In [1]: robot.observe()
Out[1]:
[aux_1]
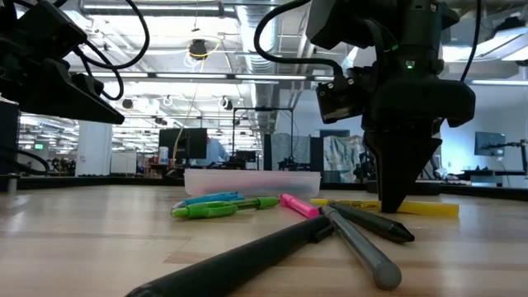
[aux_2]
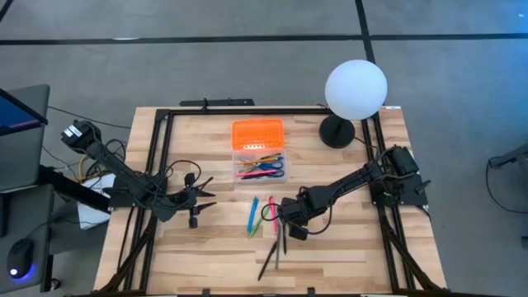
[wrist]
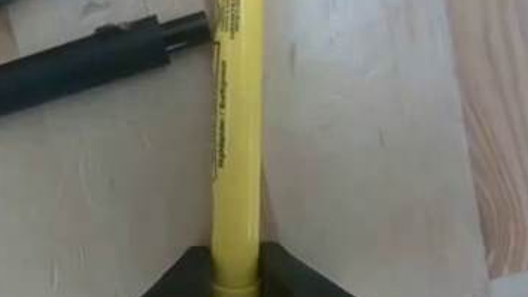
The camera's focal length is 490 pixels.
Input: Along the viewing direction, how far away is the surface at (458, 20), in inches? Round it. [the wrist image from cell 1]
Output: around 4 inches
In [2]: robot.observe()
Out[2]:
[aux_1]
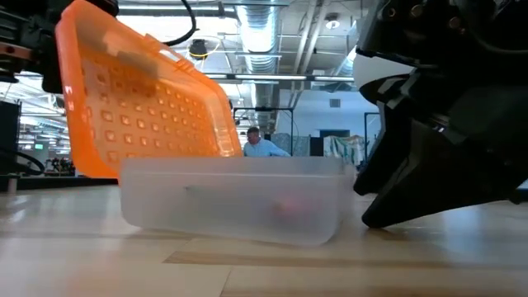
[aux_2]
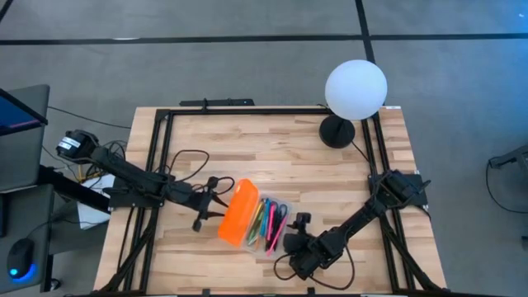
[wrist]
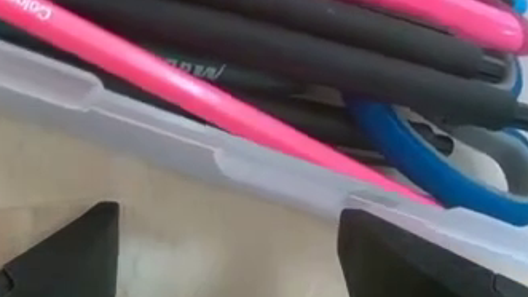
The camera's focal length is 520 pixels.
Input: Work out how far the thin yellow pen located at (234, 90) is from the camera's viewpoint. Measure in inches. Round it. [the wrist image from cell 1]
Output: around 4 inches
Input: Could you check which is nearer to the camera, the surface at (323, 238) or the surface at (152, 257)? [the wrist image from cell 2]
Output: the surface at (152, 257)
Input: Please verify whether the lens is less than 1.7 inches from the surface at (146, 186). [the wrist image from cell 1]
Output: no
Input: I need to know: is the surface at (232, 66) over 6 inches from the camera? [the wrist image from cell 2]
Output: no
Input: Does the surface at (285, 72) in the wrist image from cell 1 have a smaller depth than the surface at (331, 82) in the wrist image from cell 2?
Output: yes
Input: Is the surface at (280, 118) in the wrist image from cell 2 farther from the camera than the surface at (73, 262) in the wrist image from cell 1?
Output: yes
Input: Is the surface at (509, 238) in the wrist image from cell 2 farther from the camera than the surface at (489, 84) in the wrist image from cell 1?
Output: yes
